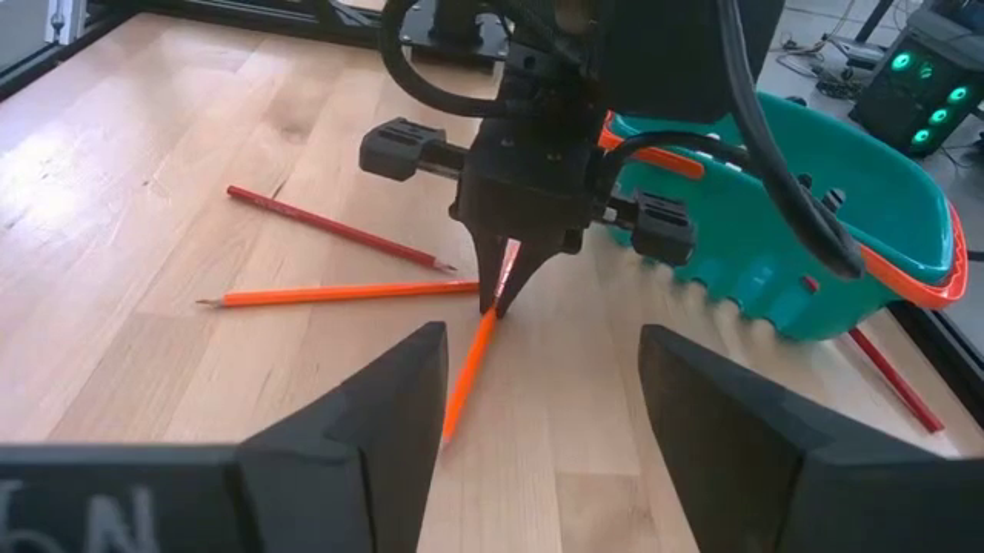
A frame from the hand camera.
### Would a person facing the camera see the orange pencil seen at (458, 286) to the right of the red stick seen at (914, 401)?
yes

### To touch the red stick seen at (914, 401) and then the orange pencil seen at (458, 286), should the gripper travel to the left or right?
left

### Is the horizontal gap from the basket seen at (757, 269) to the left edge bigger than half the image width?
yes

